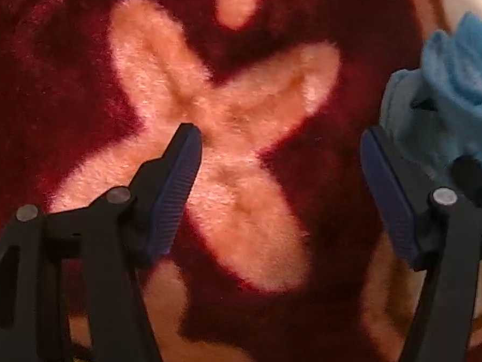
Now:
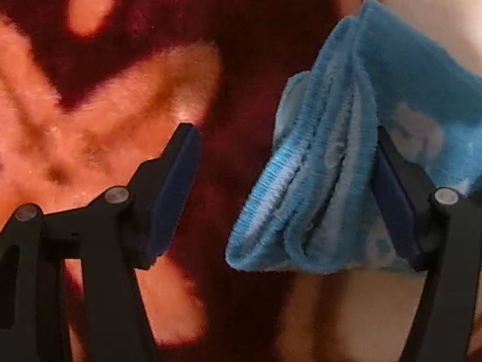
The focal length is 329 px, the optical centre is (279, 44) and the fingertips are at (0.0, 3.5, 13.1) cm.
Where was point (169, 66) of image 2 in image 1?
[302, 59]
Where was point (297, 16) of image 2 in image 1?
[393, 32]
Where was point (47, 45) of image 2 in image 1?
[198, 32]
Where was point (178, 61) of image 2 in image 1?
[309, 56]
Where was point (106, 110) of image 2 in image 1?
[251, 88]
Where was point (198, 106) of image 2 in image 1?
[323, 90]
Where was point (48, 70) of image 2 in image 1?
[200, 52]
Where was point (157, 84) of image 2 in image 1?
[293, 71]
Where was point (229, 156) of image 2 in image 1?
[345, 132]
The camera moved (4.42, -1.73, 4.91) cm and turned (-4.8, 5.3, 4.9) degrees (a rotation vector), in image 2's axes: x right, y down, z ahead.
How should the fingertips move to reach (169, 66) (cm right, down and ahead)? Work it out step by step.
Same point in image 1: (302, 59)
Lens distortion: small
Corrected for the turn = (302, 59) rotated by (4.8, -5.3, -4.9) degrees = (272, 31)
Disparity in x = 272 − 169 = 103 px
Pixels from centre = 272 − 279 = -7 px
Depth = (focal length × move right − pixels from centre × move ahead) ÷ disparity = (329 × 4.42 − (-7) × 4.91) ÷ 103 = (1454.18 − (-34.37)) ÷ 103 = 1488.55 ÷ 103 = 14.5 cm
Right of the camera ≈ -5.0 cm
Down from the camera ≈ 1.0 cm
Offset = (right, down, depth) − fingertips = (-5.0, 1.0, 14.5) − (0.0, 3.5, 13.1) = (-5.0, -2.5, 1.4) cm
Would closing now pinch that exact spot? no
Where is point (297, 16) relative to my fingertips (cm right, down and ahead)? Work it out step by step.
Same point in image 1: (393, 32)
Lens distortion: too large to triangulate
Depth ≈ 16.1 cm
Right of the camera = (x − centre x) × depth ÷ focal length = (297 − 279) × 16.1 ÷ 329 = 0.9 cm
Down from the camera = (y − centre y) × depth ÷ focal length = (16 − 44) × 16.1 ÷ 329 = -1.4 cm
Offset = (right, down, depth) − fingertips = (0.9, -1.4, 16.1) − (0.0, 3.5, 13.1) = (0.9, -4.9, 3.0) cm
Would closing now pinch that exact spot? no
